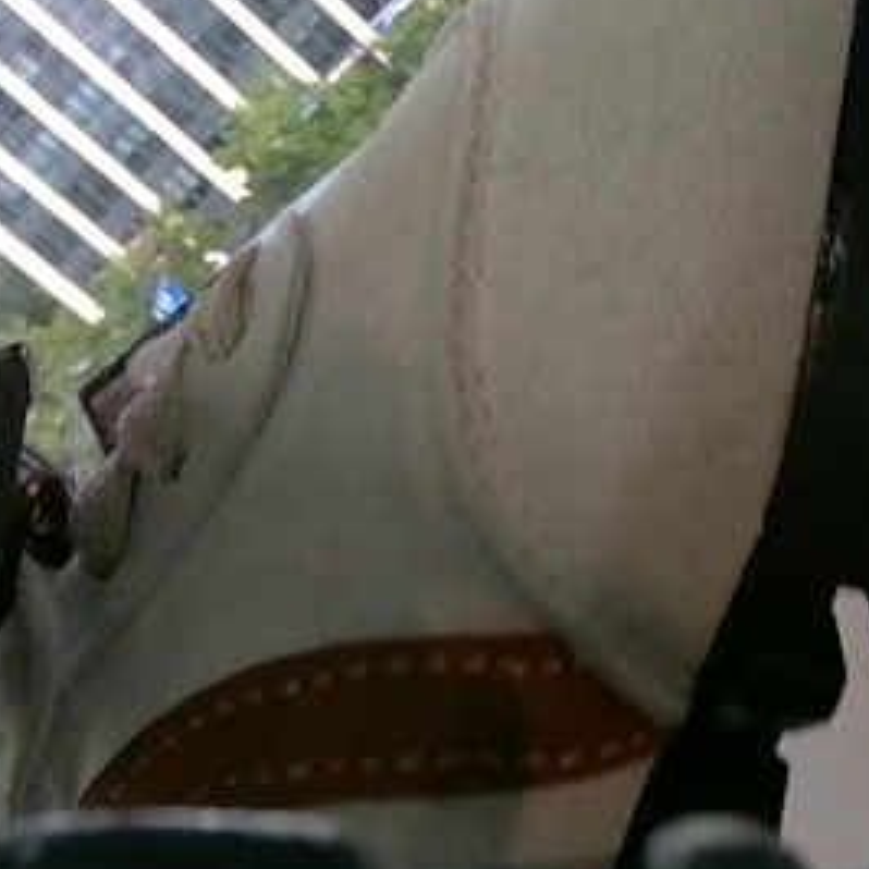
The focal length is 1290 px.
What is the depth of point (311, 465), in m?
0.08
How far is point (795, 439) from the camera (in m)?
0.08
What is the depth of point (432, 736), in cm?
7.4
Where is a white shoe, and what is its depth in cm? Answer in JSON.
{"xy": [416, 527], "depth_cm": 8.0}
